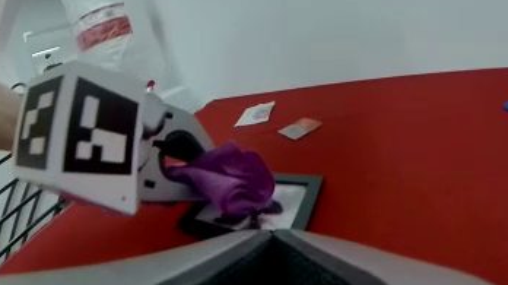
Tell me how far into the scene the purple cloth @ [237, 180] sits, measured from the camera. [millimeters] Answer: 210 mm.
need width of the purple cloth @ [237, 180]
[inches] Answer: 2.3 in.
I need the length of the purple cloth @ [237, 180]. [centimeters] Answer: 9.3 cm.
